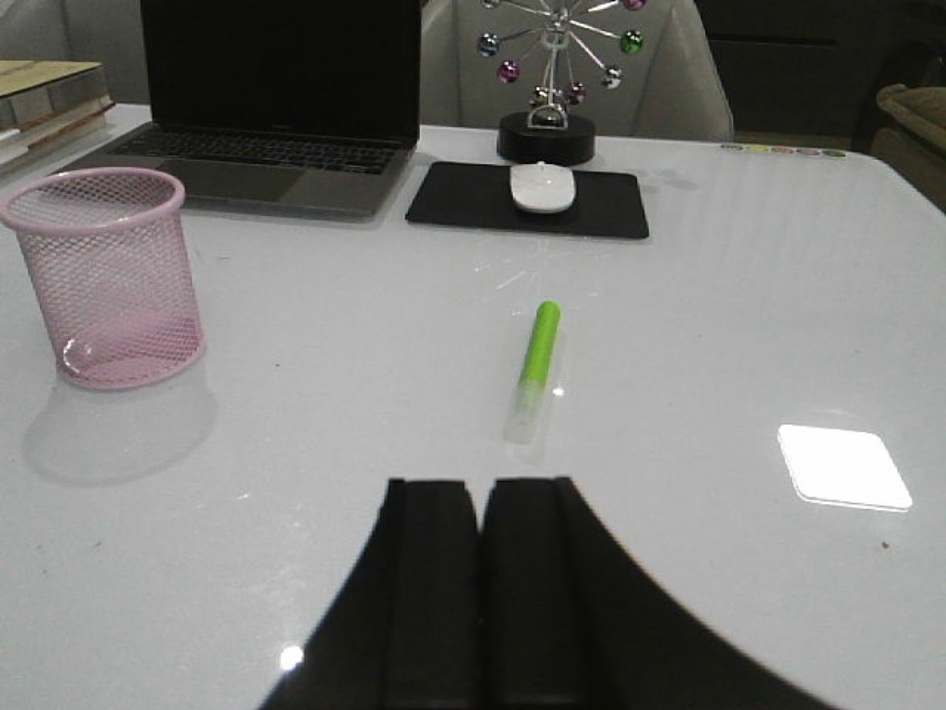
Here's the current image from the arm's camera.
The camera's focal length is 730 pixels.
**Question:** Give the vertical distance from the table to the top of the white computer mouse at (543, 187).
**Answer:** Its top is 0.026 metres up.

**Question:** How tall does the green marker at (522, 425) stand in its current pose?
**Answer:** Its top is 0.015 metres up.

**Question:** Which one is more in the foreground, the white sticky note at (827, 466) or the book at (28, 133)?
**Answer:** The white sticky note is closest.

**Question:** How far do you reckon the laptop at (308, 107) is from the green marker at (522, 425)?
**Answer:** 0.533 metres

